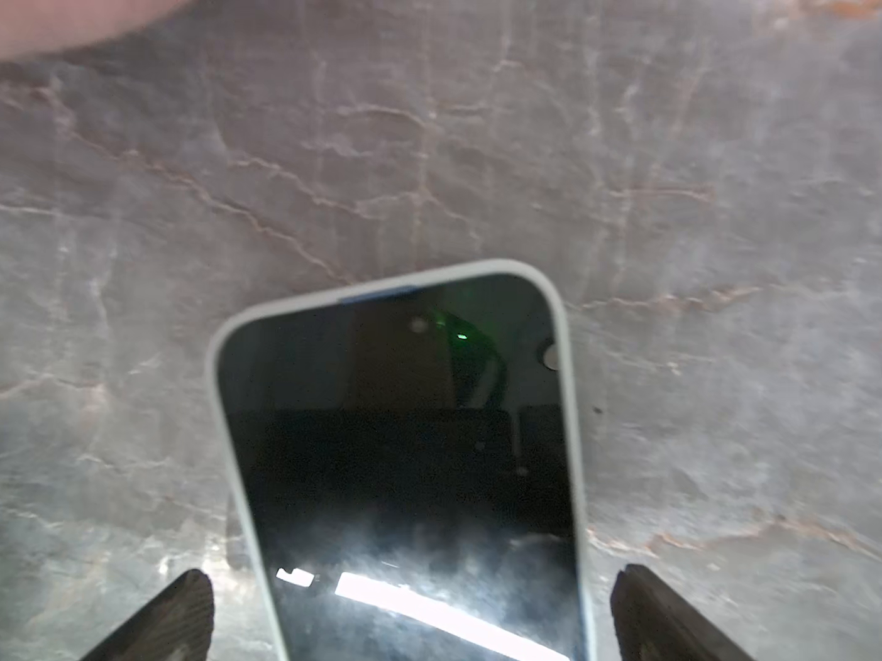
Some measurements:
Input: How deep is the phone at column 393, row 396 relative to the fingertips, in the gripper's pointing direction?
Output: About 2.2 cm.
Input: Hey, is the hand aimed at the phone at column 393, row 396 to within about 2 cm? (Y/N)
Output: N
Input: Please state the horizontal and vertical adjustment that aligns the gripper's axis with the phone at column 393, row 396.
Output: 0.4 cm left, 3.7 cm up.
